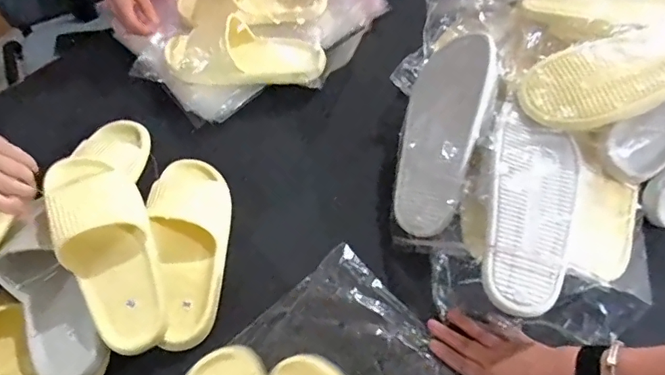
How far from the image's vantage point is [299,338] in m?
0.606

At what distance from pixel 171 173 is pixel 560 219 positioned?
1.677 ft

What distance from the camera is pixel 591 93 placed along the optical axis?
580 millimetres

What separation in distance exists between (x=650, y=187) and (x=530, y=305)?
24.3 centimetres

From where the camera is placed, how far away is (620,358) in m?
0.436

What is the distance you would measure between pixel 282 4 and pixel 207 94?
0.664 ft

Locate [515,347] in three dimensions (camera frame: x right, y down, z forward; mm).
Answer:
(205, 178, 554)

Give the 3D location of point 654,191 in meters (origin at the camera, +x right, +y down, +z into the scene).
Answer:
(0.399, 0.005, 0.615)

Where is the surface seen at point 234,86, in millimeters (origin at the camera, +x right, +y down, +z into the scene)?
(-154, -158, 777)

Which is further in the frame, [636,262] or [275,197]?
[275,197]

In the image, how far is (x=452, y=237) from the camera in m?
0.642

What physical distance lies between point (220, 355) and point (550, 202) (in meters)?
0.423

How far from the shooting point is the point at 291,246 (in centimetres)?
71.5

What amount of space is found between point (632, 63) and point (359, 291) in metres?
0.418

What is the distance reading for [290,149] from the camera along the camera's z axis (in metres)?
0.752

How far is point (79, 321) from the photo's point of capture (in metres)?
0.638

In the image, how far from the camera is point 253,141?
30.15 inches

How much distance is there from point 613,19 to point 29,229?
0.762 meters

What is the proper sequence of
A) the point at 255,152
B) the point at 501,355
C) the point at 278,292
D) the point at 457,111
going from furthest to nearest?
the point at 255,152, the point at 278,292, the point at 457,111, the point at 501,355

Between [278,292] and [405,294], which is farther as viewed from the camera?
[278,292]

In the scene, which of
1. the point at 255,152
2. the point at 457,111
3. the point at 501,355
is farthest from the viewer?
the point at 255,152

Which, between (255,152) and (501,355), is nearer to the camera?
(501,355)

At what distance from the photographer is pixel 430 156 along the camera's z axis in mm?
626
